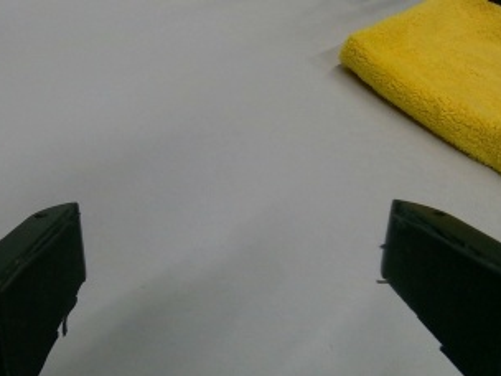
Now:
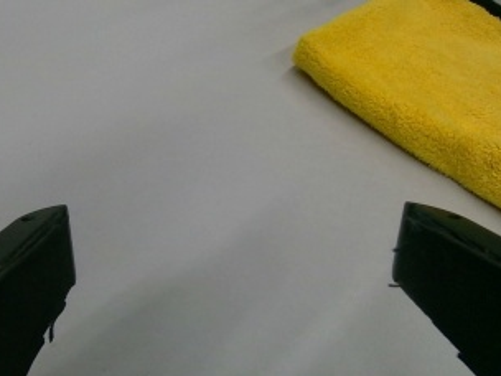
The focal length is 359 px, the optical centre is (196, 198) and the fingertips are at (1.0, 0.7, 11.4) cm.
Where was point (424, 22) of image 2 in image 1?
[461, 29]
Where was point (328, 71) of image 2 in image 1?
[375, 67]
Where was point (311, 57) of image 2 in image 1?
[359, 53]
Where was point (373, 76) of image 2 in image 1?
[416, 74]
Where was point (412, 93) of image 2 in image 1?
[453, 89]
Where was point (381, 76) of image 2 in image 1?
[423, 74]
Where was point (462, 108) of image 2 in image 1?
[500, 104]
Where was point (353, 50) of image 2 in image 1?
[396, 50]
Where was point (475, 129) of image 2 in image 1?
out of view
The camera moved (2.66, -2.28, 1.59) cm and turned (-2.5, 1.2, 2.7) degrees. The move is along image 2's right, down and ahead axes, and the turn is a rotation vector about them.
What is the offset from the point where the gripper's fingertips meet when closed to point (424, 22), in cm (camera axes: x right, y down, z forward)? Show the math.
Same point in image 1: (461, 29)
Lens distortion: small
With the camera's turn undone = (461, 29) rotated by (2.5, -1.2, -2.7) degrees = (447, 0)
Parallax in x = 447 - 424 = 23 px
Pixels from centre = 447 - 196 = 251 px
Depth = (focal length * move right - pixels from centre * move ahead) / parallax = (359 * 2.66 - 251 * 1.59) / 23 = (954.94 - 399.09) / 23 = 555.85 / 23 = 24.2 cm
Right of the camera ≈ 15.5 cm
Down from the camera ≈ -12.0 cm
Offset = (right, down, depth) - fingertips = (15.5, -12.0, 24.2) - (1.0, 0.7, 11.4) = (14.5, -12.7, 12.8) cm
Between the fingers? no
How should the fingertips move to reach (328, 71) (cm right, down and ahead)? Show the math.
Same point in image 1: (375, 67)
Lens distortion: small
With the camera's turn undone = (375, 67) rotated by (2.5, -1.2, -2.7) degrees = (362, 42)
Parallax in x = 362 - 328 = 34 px
Pixels from centre = 362 - 196 = 166 px
Depth = (focal length * move right - pixels from centre * move ahead) / parallax = (359 * 2.66 - 166 * 1.59) / 34 = (954.94 - 263.94) / 34 = 691 / 34 = 20.3 cm
Right of the camera = (x - centre x) * depth / focal length = (328 - 196) * 20.3 / 359 = 7.5 cm
Down from the camera = (y - centre y) * depth / focal length = (71 - 198) * 20.3 / 359 = -7.2 cm
Offset = (right, down, depth) - fingertips = (7.5, -7.2, 20.3) - (1.0, 0.7, 11.4) = (6.5, -7.9, 8.9) cm
Between the fingers? no
